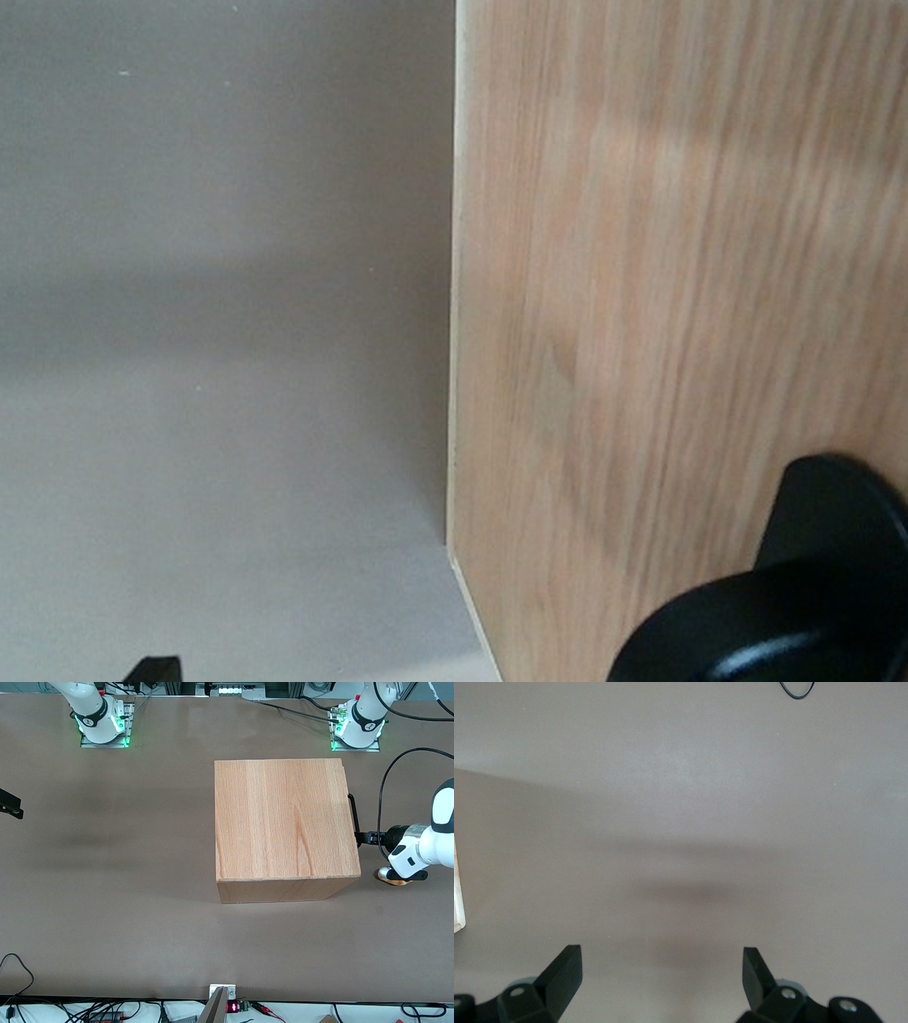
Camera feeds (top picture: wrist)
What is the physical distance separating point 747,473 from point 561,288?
0.330 ft

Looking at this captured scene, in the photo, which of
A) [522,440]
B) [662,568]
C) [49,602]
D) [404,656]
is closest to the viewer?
[662,568]

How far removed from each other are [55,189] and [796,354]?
279 mm

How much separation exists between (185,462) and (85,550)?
0.238ft

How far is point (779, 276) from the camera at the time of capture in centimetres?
14.0

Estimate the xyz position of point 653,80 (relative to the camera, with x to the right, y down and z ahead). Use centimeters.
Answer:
(4.6, -5.9, 17.6)

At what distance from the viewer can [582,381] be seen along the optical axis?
23.0 cm

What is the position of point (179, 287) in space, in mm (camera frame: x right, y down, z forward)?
(-119, -23, 329)

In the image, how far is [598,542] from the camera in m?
0.23

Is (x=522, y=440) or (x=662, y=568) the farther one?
(x=522, y=440)

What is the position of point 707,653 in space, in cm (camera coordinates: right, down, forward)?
(4.1, 5.0, 11.7)

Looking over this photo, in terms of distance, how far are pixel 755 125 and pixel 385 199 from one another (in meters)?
0.21

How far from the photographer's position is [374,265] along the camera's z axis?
1.149 ft

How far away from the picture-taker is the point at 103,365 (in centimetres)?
33.7

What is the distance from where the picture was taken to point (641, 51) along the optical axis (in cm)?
18.0

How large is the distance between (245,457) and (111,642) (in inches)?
5.64

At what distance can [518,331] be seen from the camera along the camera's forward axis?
284mm

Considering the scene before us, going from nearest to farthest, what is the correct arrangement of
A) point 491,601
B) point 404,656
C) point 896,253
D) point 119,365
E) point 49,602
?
1. point 896,253
2. point 119,365
3. point 491,601
4. point 49,602
5. point 404,656

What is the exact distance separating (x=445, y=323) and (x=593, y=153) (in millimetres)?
176

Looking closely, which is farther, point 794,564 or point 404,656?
point 404,656

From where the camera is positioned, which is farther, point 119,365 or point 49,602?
point 49,602

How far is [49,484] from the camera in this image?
1.168ft

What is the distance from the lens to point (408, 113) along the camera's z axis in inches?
12.72
